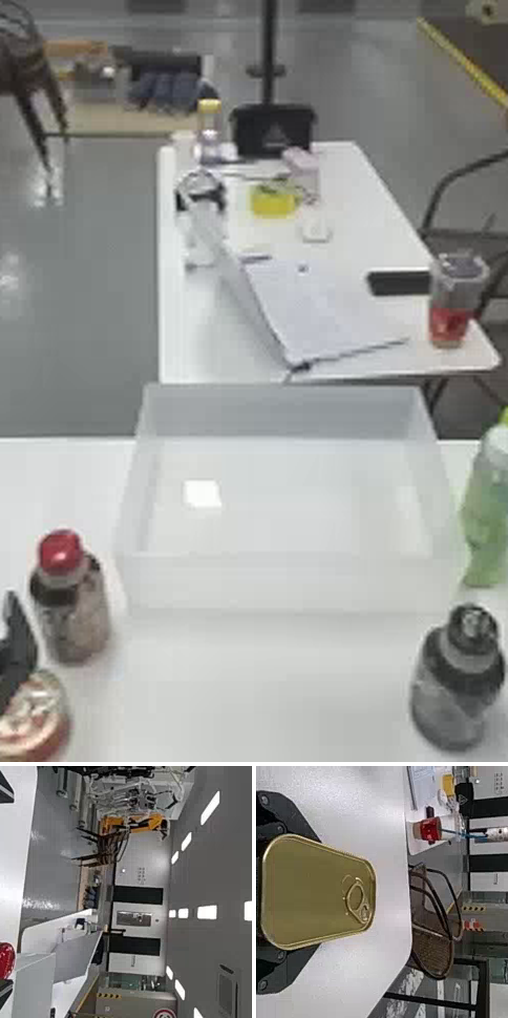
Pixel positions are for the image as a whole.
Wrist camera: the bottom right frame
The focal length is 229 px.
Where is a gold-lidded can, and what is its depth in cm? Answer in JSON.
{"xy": [317, 894], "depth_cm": 13.2}
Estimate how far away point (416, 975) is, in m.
2.99
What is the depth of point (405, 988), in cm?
264.5
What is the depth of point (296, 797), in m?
0.17
